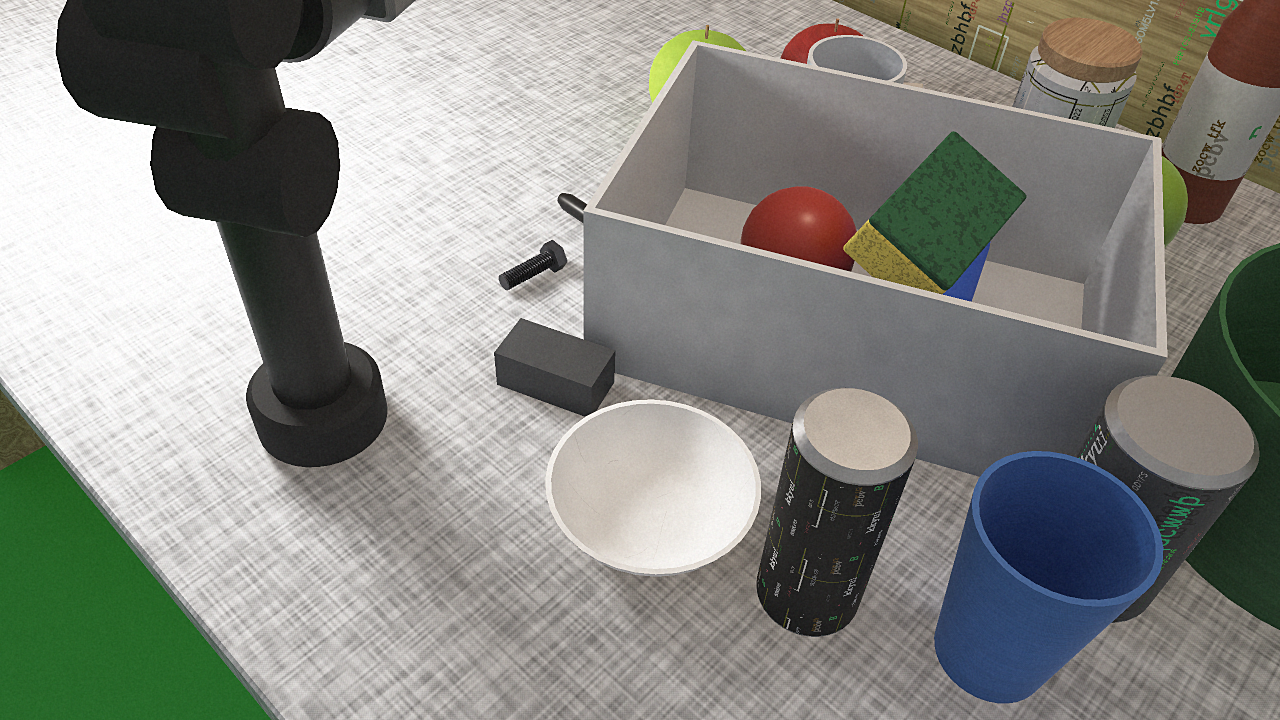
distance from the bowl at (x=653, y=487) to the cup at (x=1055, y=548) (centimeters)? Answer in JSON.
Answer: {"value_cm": 21}
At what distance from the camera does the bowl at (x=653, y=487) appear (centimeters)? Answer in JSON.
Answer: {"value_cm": 56}
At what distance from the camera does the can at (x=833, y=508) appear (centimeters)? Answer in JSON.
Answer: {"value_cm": 42}
